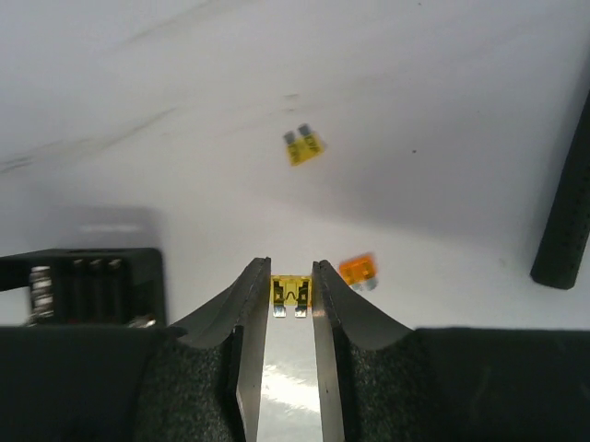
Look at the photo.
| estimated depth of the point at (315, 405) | 0.214 m |
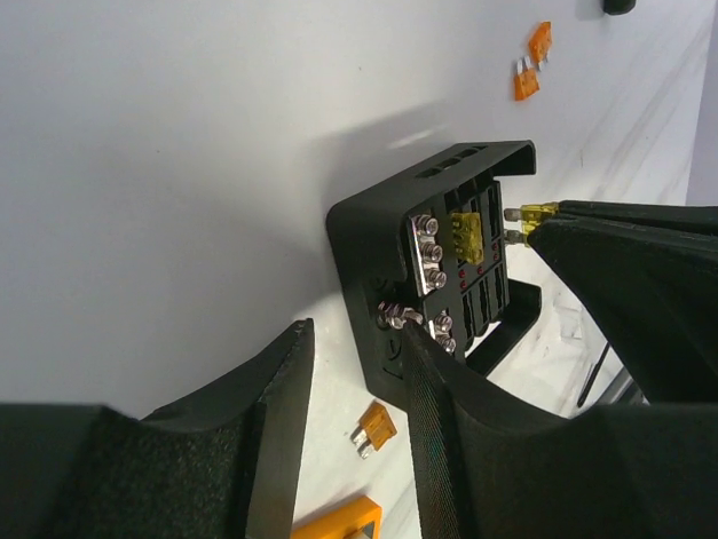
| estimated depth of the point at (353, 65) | 0.148 m |
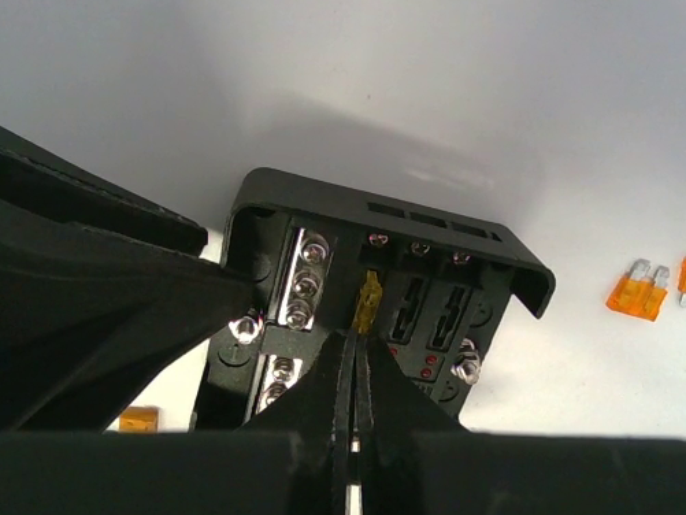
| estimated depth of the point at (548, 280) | 0.140 m |
